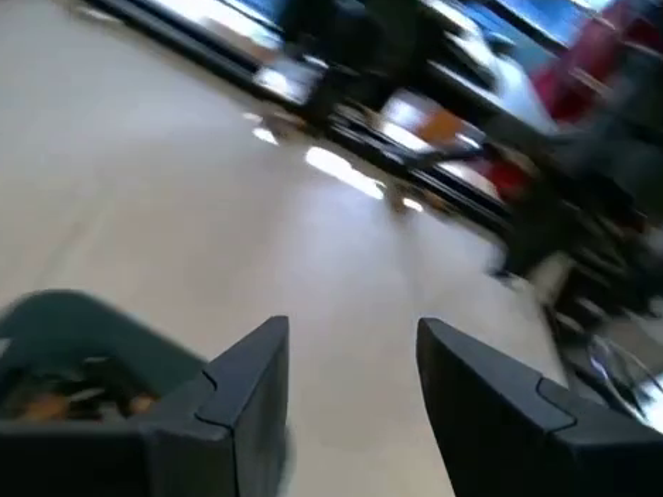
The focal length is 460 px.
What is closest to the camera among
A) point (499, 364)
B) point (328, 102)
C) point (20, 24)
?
point (499, 364)

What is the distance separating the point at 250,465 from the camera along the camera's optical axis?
68 millimetres

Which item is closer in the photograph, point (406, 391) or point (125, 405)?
point (125, 405)

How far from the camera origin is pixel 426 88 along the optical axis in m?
0.90

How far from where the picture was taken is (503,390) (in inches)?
2.68

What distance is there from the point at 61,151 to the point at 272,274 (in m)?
0.20

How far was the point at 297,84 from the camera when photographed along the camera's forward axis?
0.62m

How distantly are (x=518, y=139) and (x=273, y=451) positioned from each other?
1.084 feet

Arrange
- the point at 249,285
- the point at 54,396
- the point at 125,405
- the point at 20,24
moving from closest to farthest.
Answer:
1. the point at 54,396
2. the point at 125,405
3. the point at 249,285
4. the point at 20,24

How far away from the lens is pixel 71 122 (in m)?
0.38

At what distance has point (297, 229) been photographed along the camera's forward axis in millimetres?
450

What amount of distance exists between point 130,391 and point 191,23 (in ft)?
1.68

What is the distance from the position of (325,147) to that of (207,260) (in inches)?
10.96

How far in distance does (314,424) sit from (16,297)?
0.685 ft

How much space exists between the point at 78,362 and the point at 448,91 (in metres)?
0.83

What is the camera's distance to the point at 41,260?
28.7cm

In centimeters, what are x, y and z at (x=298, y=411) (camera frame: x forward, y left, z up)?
(31.7, 2.3, -11.4)

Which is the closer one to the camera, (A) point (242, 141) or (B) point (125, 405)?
(B) point (125, 405)

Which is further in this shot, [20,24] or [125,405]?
[20,24]

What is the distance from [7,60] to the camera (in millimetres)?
388

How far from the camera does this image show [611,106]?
0.37m

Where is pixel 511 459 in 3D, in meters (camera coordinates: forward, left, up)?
(0.064, -0.025, -0.029)

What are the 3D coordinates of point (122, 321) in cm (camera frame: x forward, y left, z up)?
(22.7, 10.8, -3.7)
